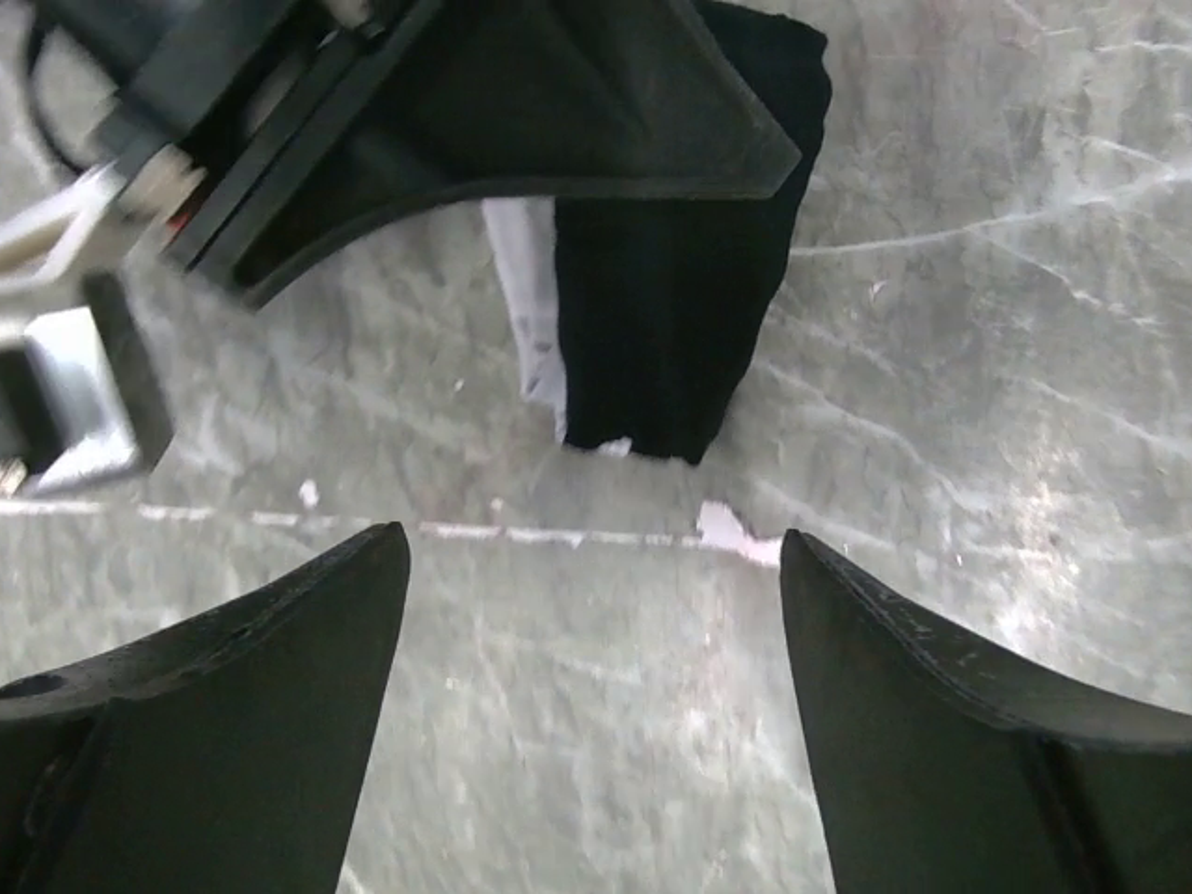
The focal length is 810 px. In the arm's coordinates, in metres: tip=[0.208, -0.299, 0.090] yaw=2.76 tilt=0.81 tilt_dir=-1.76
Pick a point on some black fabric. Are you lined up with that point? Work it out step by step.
Black fabric: pixel (669, 265)
Spot straight below the gripper: (663, 487)
Gap right in the image ~ 0.004 m
Gap up in the image ~ 0.060 m
Image right, in the arm's axes = (cos(yaw), sin(yaw)) = (cos(2.76), sin(2.76)) = (-0.928, 0.372)
Image up, in the arm's axes = (-sin(yaw), cos(yaw)) = (-0.372, -0.928)
Move = gap right * image right + gap up * image up = 0.004 * (-0.928, 0.372) + 0.060 * (-0.372, -0.928) = (-0.026, -0.054) m
Target = tip + move = (0.208, -0.299) + (-0.026, -0.054) = (0.182, -0.353) m
Length of the move = sqrt((-0.026)**2 + (-0.054)**2) = 0.060 m
Lined up (within 0.02 m)? 0.060 >= 0.02, so no
